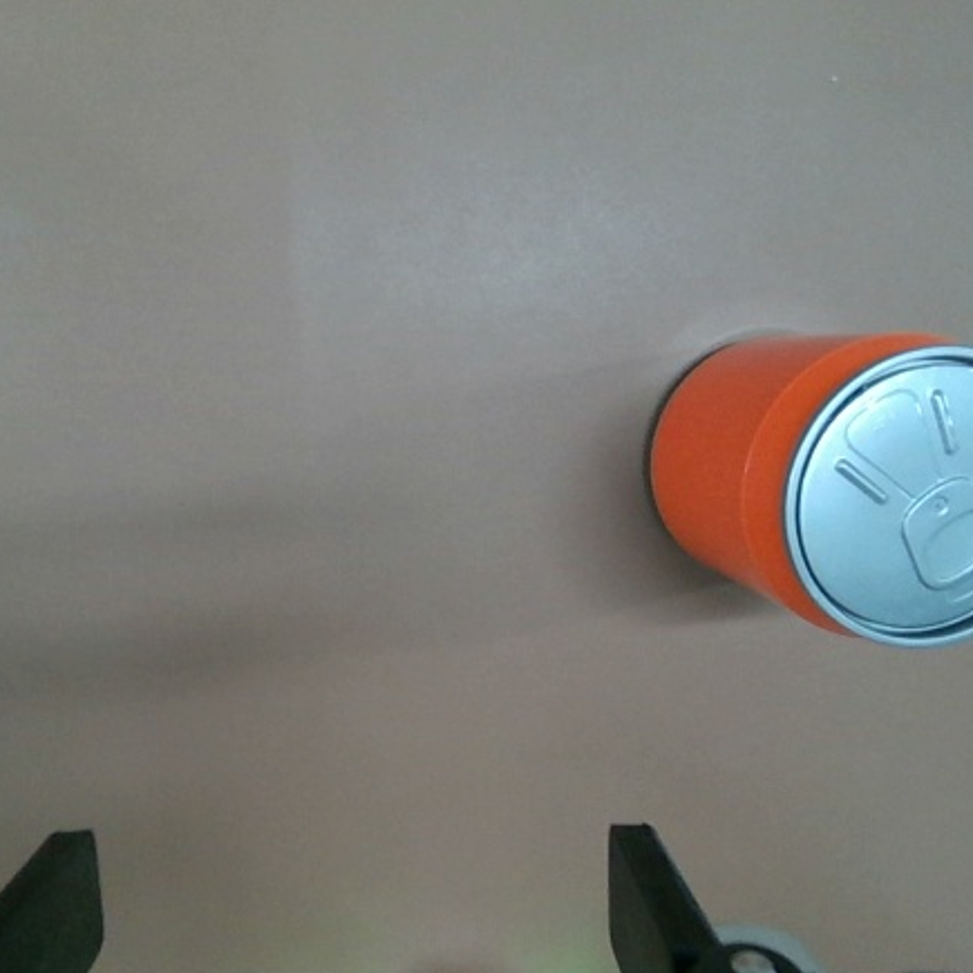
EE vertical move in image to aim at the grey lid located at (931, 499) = up
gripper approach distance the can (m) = 0.30
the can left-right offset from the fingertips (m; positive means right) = 0.27
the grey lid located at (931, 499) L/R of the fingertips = right
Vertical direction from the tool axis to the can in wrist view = up
